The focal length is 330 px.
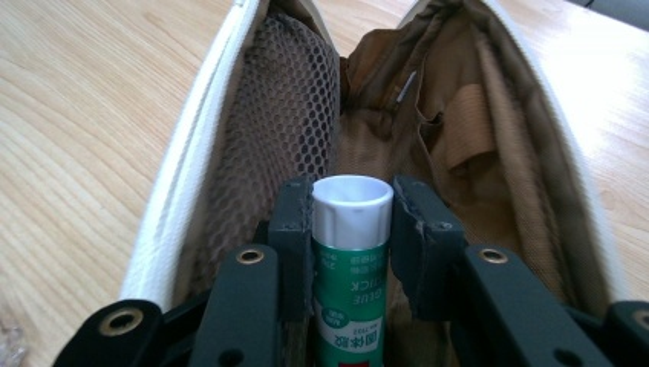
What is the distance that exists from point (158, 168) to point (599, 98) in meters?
0.30

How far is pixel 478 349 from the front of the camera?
0.06 m

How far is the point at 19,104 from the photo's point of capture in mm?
216

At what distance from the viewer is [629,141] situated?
0.714 feet

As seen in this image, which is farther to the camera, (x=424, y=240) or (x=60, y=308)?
(x=60, y=308)

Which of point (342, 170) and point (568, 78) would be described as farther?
point (568, 78)

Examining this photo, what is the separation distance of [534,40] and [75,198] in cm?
34.2

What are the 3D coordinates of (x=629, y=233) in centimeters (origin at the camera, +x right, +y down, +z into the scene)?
(17.1, 2.8, 18.5)

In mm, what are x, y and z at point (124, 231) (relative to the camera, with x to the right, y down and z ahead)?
(-106, 26, 177)

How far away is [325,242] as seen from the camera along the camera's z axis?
0.290 feet

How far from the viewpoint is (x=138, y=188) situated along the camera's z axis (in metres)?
0.19

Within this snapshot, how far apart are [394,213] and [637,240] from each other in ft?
0.59

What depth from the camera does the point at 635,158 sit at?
0.21 metres

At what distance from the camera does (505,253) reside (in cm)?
7.1

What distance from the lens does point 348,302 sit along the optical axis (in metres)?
0.09

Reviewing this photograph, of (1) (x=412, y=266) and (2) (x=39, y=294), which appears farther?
(2) (x=39, y=294)

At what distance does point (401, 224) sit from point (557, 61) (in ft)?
0.83
